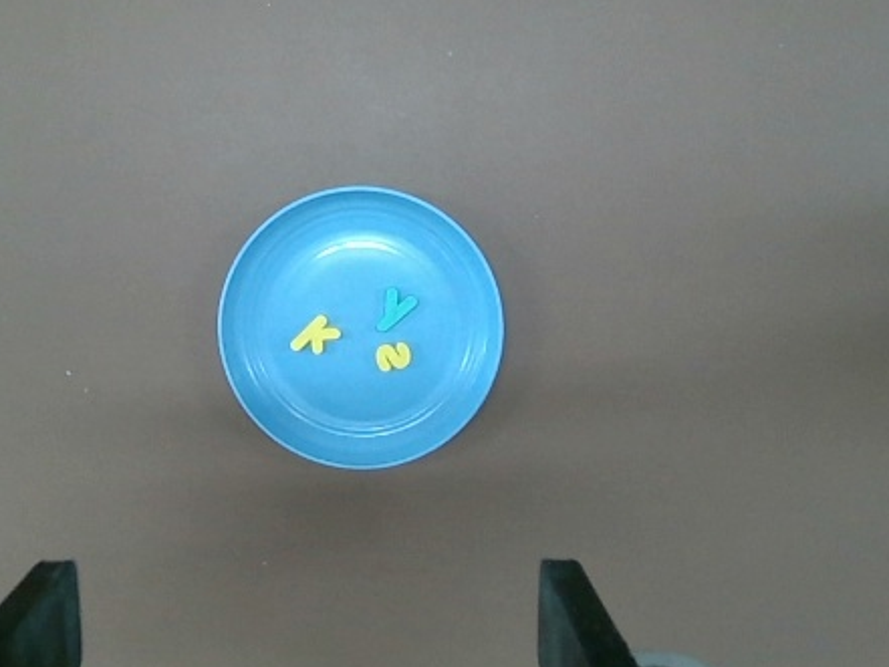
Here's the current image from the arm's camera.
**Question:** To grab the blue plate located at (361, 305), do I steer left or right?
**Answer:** right

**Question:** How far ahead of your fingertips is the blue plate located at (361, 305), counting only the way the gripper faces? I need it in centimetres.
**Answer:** 39.5cm

